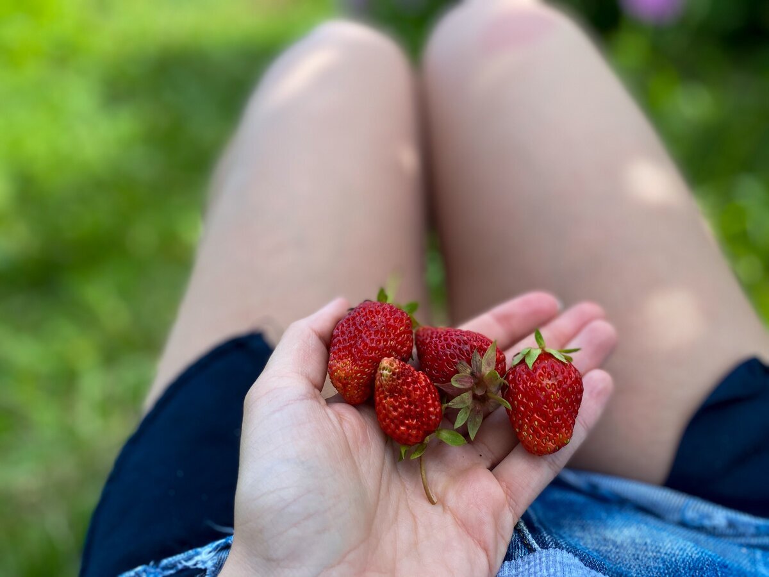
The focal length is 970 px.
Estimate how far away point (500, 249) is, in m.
0.390
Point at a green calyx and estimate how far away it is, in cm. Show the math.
Pixel: (476, 389)
Opposite edges: (470, 438), (495, 341)
Span in the image = sqrt((495 - 470)^2 + (438 - 341)^2) = 100 px
Actual span: about 3.2 cm
Depth = focal length * actual span / span in the image = 970 * 3.2 / 100 = 31.0 cm
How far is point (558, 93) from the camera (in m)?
0.393
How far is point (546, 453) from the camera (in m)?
0.309
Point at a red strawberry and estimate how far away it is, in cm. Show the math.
Pixel: (411, 411)
Opposite edges: (388, 359), (437, 501)
Span in the image = sqrt((437 - 388)^2 + (501 - 359)^2) = 150 px
Actual span: about 4.7 cm
Depth = focal length * actual span / span in the image = 970 * 4.7 / 150 = 30.4 cm
